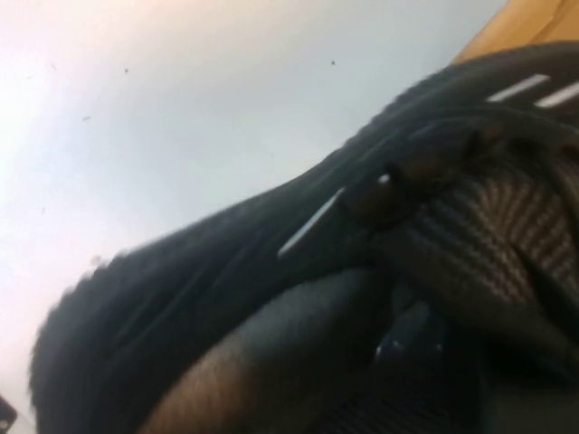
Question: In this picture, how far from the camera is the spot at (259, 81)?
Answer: 424 mm.

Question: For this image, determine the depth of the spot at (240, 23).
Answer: 423 mm.

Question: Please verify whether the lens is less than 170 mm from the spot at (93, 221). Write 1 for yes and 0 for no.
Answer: 0

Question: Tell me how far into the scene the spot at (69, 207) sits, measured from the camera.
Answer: 439 mm.

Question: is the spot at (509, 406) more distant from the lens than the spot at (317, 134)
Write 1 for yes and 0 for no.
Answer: 0

